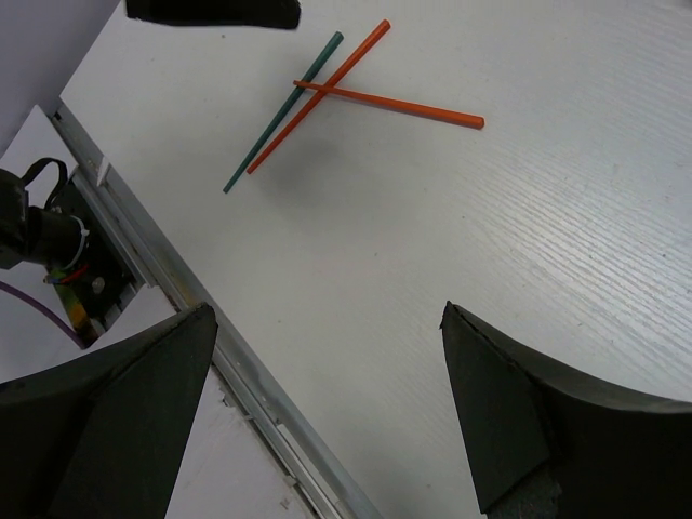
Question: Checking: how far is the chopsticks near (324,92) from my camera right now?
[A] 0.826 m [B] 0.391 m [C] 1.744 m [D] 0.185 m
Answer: B

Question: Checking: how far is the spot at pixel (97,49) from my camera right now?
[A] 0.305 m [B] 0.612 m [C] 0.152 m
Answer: B

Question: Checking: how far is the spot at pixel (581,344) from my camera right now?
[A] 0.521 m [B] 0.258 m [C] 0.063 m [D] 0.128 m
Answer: B

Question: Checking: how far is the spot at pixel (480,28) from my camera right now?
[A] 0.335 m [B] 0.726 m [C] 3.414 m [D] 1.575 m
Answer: A

